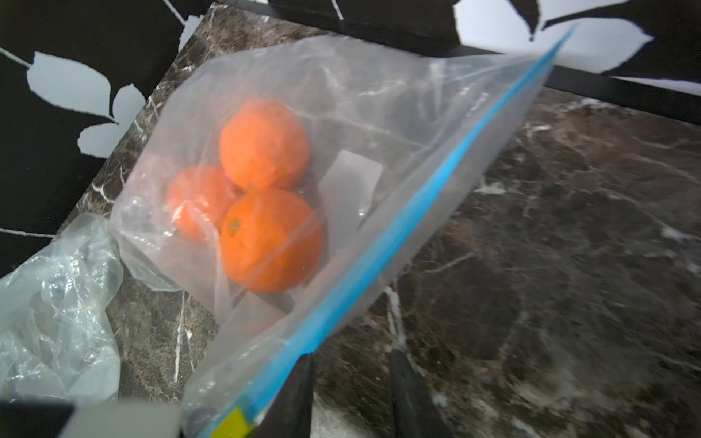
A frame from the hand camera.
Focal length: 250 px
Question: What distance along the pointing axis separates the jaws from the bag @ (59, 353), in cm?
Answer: The bag @ (59, 353): 12.3cm.

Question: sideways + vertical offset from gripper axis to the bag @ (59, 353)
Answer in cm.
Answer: Move 32.9cm to the left and 15.8cm down.

